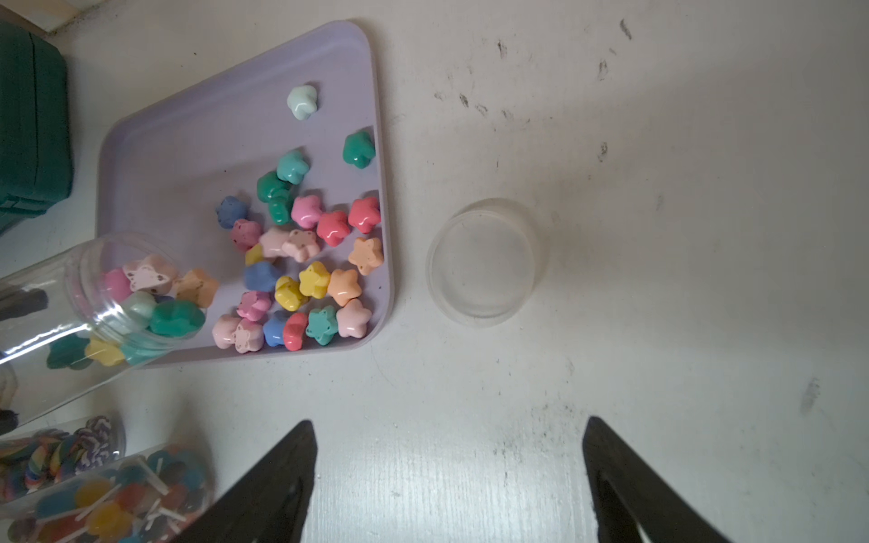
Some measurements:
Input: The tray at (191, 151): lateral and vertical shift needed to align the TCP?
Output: Approximately 235 mm left and 50 mm up.
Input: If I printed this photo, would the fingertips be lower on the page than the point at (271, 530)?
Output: No.
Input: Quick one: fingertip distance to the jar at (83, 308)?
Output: Roughly 217 mm.
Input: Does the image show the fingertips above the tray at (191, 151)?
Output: No.
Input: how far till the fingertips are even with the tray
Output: Approx. 231 mm.
